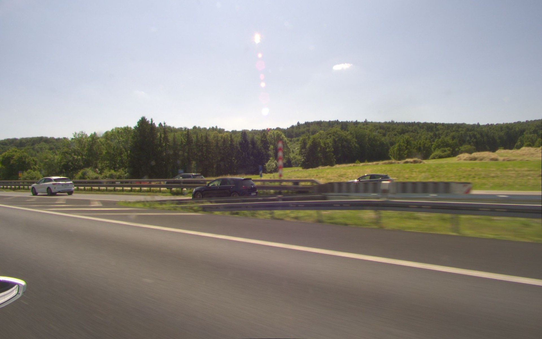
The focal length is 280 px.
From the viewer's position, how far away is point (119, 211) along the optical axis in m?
12.5

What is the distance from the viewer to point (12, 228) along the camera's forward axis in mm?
8223

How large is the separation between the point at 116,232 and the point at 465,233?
31.3 ft

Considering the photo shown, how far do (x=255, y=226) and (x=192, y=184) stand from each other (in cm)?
1518

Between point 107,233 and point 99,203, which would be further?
point 99,203

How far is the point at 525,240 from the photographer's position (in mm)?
6849

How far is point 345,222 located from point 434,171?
2760 centimetres

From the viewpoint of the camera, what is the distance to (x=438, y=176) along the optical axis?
3022 centimetres

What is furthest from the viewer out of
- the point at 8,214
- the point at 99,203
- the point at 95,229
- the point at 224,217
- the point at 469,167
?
the point at 469,167

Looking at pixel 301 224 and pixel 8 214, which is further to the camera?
pixel 8 214

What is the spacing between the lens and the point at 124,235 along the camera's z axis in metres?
7.21

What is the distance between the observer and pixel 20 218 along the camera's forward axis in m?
10.1

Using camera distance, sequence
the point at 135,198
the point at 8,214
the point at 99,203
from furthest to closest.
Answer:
the point at 135,198, the point at 99,203, the point at 8,214

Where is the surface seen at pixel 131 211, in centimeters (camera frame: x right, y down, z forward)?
(-626, 158, 1240)

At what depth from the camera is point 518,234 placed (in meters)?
7.09

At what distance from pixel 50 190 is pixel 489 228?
31.0 metres

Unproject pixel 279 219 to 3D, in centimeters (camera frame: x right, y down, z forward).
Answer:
(30, 161, 1025)

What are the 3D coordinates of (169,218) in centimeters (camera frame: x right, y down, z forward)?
(-375, 154, 1018)

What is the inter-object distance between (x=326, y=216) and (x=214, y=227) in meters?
4.03

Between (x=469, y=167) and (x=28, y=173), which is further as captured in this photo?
(x=28, y=173)

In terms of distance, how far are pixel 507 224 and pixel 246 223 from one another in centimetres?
795

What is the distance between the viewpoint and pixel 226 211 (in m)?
12.4

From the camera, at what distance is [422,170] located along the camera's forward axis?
106 feet
